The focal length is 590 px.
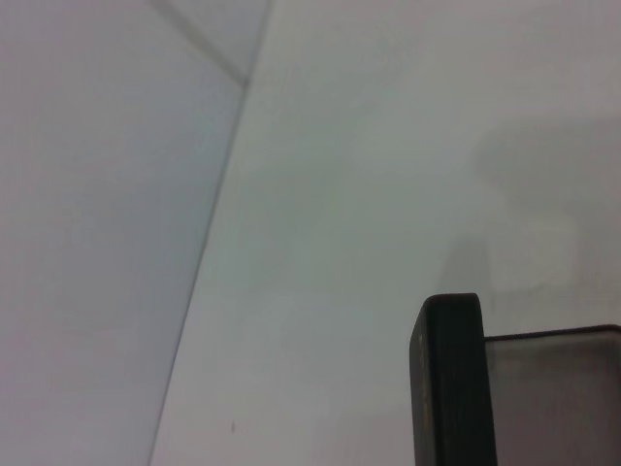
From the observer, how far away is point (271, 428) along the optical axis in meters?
0.388

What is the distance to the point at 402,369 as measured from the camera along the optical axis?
0.349 metres

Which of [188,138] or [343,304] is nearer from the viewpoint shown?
[343,304]

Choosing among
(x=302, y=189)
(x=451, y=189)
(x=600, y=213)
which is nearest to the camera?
(x=600, y=213)

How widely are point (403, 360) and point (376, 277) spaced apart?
0.058m

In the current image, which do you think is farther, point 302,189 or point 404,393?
point 302,189

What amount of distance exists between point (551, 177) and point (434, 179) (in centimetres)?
7.2

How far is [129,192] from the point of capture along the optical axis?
1.387ft

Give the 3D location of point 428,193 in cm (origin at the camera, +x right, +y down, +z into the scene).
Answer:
(8.1, -2.7, 38.4)

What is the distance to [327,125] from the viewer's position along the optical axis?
0.461 metres

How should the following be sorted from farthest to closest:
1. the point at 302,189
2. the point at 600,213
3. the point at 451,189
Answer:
the point at 302,189 → the point at 451,189 → the point at 600,213

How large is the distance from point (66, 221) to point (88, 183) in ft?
0.100

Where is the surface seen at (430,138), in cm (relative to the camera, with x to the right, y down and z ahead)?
(8.5, -6.6, 40.0)

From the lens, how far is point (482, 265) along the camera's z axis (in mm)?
344

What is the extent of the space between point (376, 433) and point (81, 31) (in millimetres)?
318

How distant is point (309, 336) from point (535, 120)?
0.646ft

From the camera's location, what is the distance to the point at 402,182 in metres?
0.400

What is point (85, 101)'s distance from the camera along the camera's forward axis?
0.397 m

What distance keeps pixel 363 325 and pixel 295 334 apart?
0.173ft

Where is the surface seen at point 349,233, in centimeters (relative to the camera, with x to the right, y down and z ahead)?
(3.2, -0.2, 40.9)

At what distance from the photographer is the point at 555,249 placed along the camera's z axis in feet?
1.064

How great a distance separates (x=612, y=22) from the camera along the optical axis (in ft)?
1.166

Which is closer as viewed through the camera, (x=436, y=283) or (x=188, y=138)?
(x=436, y=283)
